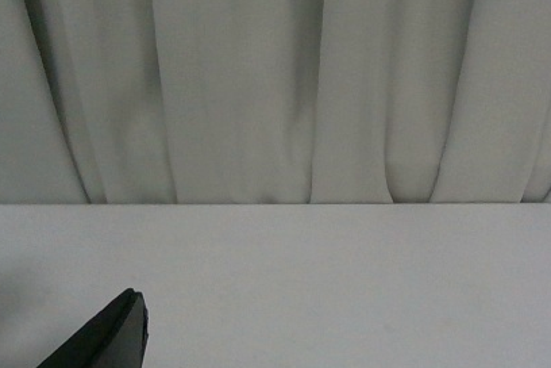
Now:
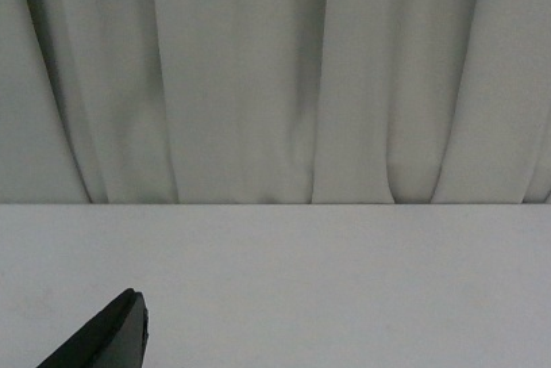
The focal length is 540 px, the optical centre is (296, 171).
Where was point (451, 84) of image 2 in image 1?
[449, 83]
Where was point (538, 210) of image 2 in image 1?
[536, 209]
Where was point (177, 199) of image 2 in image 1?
[176, 199]
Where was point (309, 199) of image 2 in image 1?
[308, 199]
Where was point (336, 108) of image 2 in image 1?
[335, 108]
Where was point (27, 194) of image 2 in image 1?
[26, 195]
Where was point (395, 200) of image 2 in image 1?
[393, 200]
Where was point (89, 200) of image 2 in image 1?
[88, 201]
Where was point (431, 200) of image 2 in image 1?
[430, 200]
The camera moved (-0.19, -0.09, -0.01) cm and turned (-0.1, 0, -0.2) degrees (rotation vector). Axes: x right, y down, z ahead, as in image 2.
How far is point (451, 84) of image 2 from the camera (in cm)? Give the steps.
Match in image 1: (449, 83)
Lens distortion: small
With the camera's turn undone = (449, 83) rotated by (0.1, 0, 0.2) degrees = (449, 83)
Parallax in x = 449 − 451 = -2 px, too small to triangulate
Depth by eye ≈ 50.0 cm
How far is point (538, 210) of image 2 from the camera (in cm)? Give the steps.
Match in image 1: (536, 209)
Lens distortion: small
With the camera's turn undone = (536, 209) rotated by (0.1, 0, 0.2) degrees = (536, 209)
Parallax in x = 536 − 538 = -2 px, too small to triangulate
Depth by eye ≈ 58.4 cm
